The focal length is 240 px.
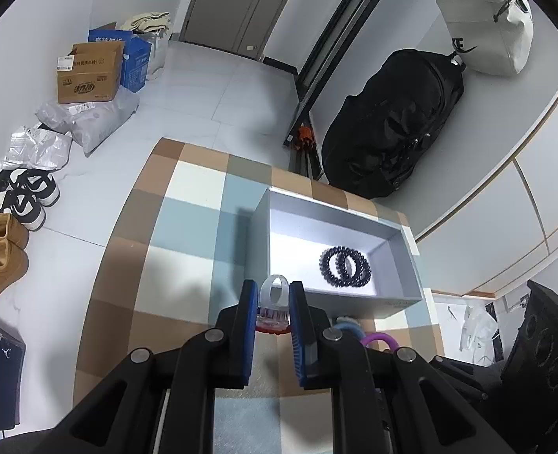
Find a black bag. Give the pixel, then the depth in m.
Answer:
(393,127), 0.454 m

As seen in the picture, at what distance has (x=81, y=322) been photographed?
421 mm

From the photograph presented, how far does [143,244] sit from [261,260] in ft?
0.368

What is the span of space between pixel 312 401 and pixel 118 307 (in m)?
0.189

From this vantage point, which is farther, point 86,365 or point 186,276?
point 186,276

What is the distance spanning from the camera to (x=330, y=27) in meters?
1.459

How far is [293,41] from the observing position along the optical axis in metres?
1.823

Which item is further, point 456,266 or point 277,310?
point 456,266

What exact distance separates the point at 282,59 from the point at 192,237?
242.9 centimetres

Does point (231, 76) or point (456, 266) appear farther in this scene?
point (231, 76)

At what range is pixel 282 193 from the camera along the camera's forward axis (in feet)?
0.741

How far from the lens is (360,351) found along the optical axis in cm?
6.8

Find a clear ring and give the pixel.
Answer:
(274, 301)

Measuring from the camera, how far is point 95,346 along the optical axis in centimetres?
13.0

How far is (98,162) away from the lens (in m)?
0.680

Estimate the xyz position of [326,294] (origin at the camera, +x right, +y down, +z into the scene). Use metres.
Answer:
(0.037, 0.052, 0.180)

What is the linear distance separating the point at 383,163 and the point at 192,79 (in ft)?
4.463

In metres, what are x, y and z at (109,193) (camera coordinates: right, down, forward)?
(-0.552, -0.111, 0.646)

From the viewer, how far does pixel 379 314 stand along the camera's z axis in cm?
24.5
